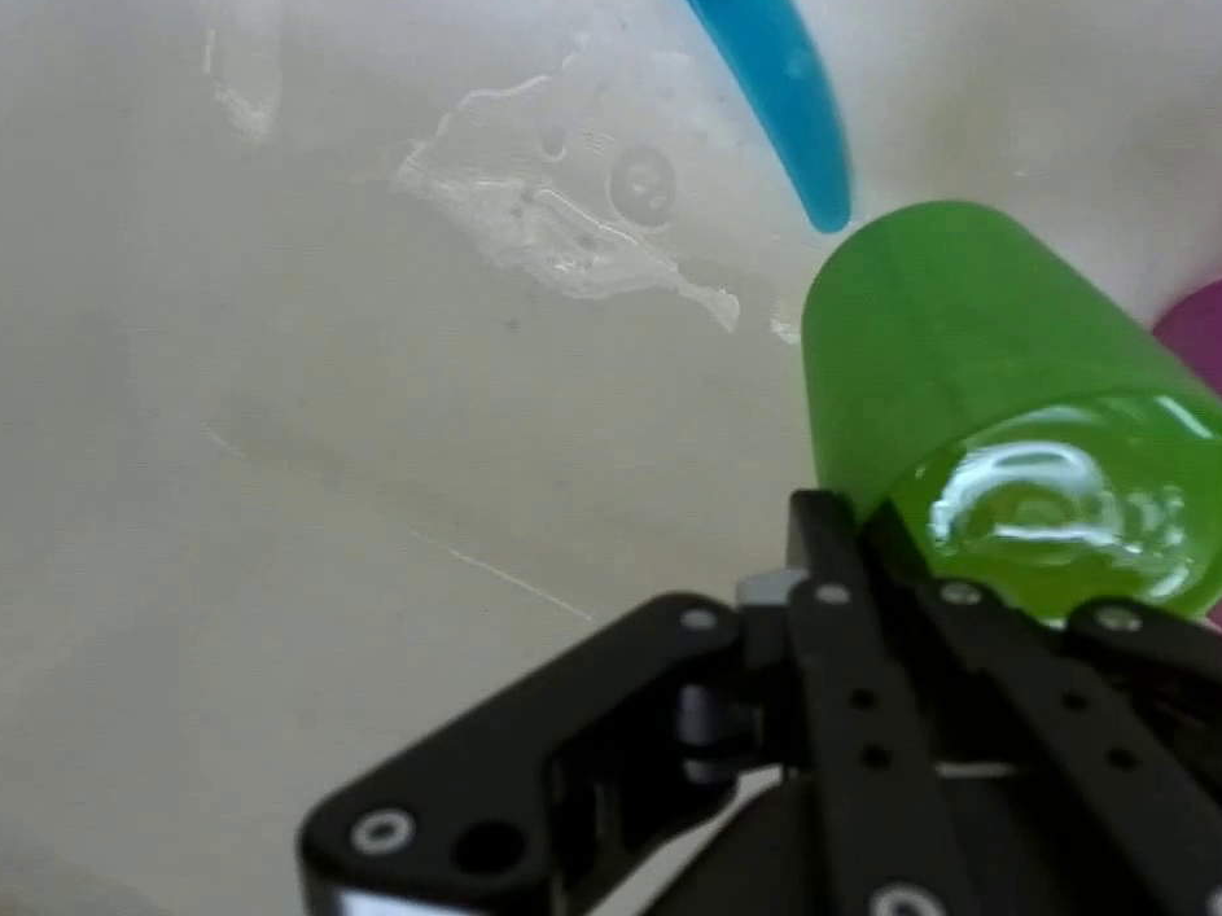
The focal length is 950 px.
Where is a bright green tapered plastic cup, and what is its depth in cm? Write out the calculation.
Position in the image: (1073, 477)
Opposite edges: (821, 270), (1212, 605)
Span in pixels = sqrt((1212 - 821)^2 + (605 - 270)^2) = 515 px
Real span ≈ 10.2 cm
Depth = focal length * real span / span in pixels = 950 * 10.2 / 515 = 18.8 cm
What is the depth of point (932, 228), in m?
0.199
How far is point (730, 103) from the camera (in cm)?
26.6
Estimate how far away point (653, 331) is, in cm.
30.7
